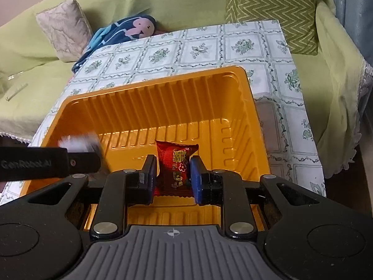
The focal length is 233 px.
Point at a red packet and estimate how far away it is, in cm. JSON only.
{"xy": [175, 164], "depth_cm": 13.6}
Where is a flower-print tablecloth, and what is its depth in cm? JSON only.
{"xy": [236, 46], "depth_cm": 43.9}
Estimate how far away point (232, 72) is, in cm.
27.8
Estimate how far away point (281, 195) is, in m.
0.071
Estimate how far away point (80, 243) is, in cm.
4.8
